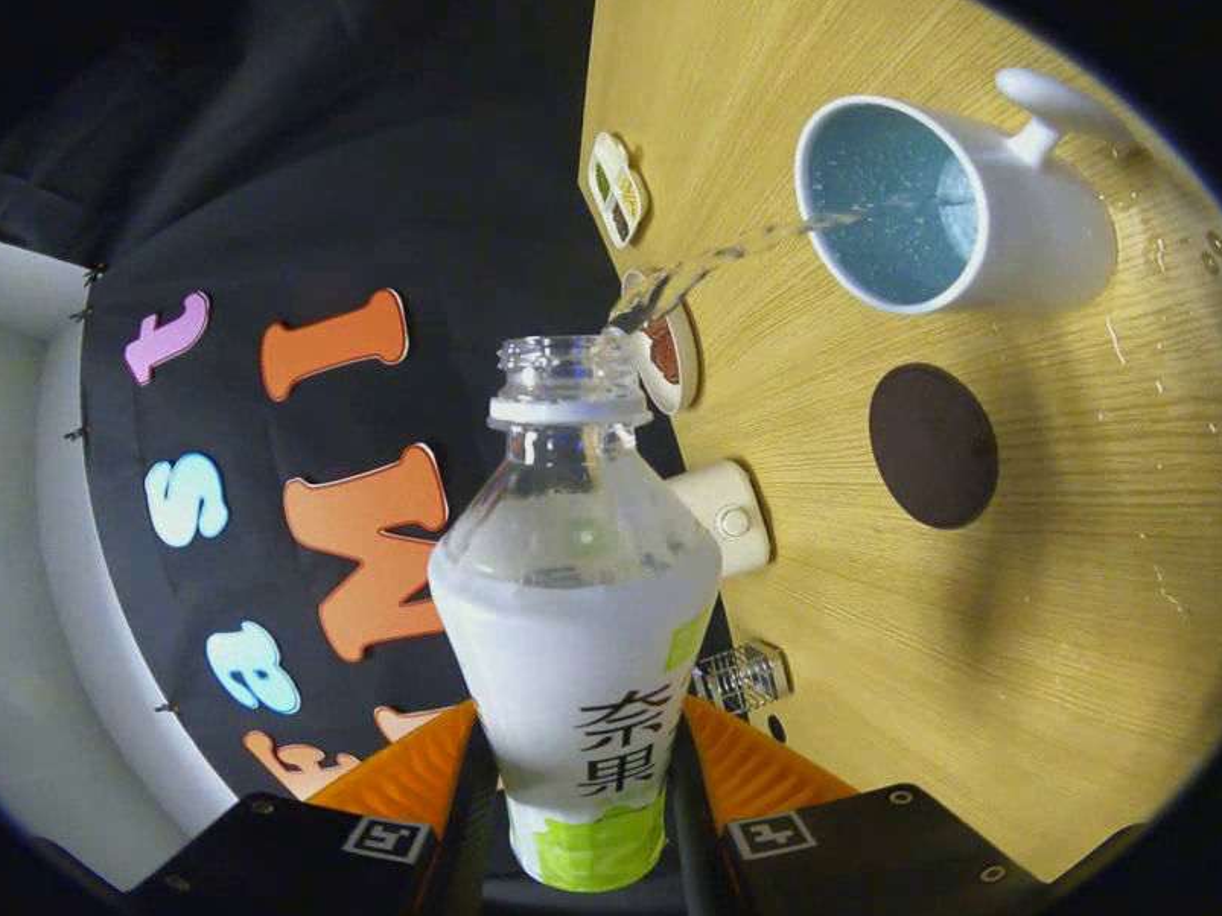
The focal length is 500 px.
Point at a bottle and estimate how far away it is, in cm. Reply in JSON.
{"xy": [572, 566], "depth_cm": 8.6}
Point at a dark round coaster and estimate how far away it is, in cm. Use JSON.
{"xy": [930, 434], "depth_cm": 20.9}
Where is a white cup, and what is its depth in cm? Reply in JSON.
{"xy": [944, 267], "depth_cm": 11.8}
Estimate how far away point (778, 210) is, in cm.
25.5
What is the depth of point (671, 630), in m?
0.09
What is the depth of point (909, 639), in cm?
26.3
